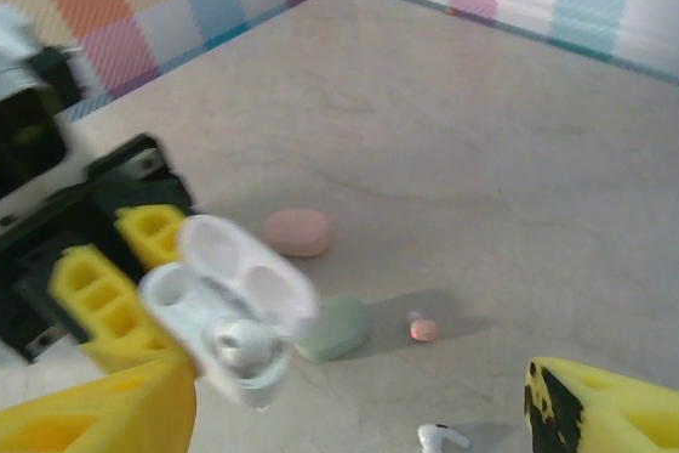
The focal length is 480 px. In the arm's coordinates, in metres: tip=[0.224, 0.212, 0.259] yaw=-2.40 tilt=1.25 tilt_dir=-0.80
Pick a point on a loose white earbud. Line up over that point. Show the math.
Loose white earbud: at (429, 436)
Spot straight below the gripper: below the image
Offset right in the image ≈ 0.022 m
Offset up in the image ≈ 0.070 m
Image right, in the arm's axes = (cos(yaw), sin(yaw)) = (cos(-2.40), sin(-2.40)) = (-0.737, -0.675)
Image up, in the arm's axes = (-sin(yaw), cos(yaw)) = (0.675, -0.737)
Move = offset right × image right + offset up × image up = 0.022 × (-0.737, -0.675) + 0.070 × (0.675, -0.737) = (0.031, -0.066) m
Target = tip + move = (0.224, 0.212) + (0.031, -0.066) = (0.255, 0.146) m
Distance to move = √(0.031² + (-0.066)²) = 0.073 m
Lined up already (within 0.02 m)? 0.073 ≥ 0.02, so no
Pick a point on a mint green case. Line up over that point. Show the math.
Mint green case: at (335, 329)
Spot straight below the gripper: below the image
Offset right in the image ≈ -0.039 m
Offset up in the image ≈ 0.144 m
Image right, in the arm's axes = (cos(yaw), sin(yaw)) = (cos(-2.40), sin(-2.40)) = (-0.737, -0.675)
Image up, in the arm's axes = (-sin(yaw), cos(yaw)) = (0.675, -0.737)
Move = offset right × image right + offset up × image up = -0.039 × (-0.737, -0.675) + 0.144 × (0.675, -0.737) = (0.126, -0.080) m
Target = tip + move = (0.224, 0.212) + (0.126, -0.080) = (0.350, 0.132) m
Distance to move = √(0.126² + (-0.080)²) = 0.149 m
Lined up already (within 0.02 m)? 0.149 ≥ 0.02, so no
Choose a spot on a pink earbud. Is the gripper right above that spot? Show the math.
Pink earbud: at (424, 329)
Spot straight below the gripper: below the image
Offset right in the image ≈ 0.028 m
Offset up in the image ≈ 0.146 m
Image right, in the arm's axes = (cos(yaw), sin(yaw)) = (cos(-2.40), sin(-2.40)) = (-0.737, -0.675)
Image up, in the arm's axes = (-sin(yaw), cos(yaw)) = (0.675, -0.737)
Move = offset right × image right + offset up × image up = 0.028 × (-0.737, -0.675) + 0.146 × (0.675, -0.737) = (0.078, -0.127) m
Target = tip + move = (0.224, 0.212) + (0.078, -0.127) = (0.302, 0.085) m
Distance to move = √(0.078² + (-0.127)²) = 0.149 m
Lined up (within 0.02 m)? 0.149 ≥ 0.02, so no
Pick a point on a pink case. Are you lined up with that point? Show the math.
Pink case: at (298, 231)
Spot straight below the gripper: below the image
Offset right in the image ≈ -0.074 m
Offset up in the image ≈ 0.244 m
Image right, in the arm's axes = (cos(yaw), sin(yaw)) = (cos(-2.40), sin(-2.40)) = (-0.737, -0.675)
Image up, in the arm's axes = (-sin(yaw), cos(yaw)) = (0.675, -0.737)
Move = offset right × image right + offset up × image up = -0.074 × (-0.737, -0.675) + 0.244 × (0.675, -0.737) = (0.219, -0.130) m
Target = tip + move = (0.224, 0.212) + (0.219, -0.130) = (0.443, 0.082) m
Distance to move = √(0.219² + (-0.130)²) = 0.255 m
Lined up (within 0.02 m)? 0.255 ≥ 0.02, so no
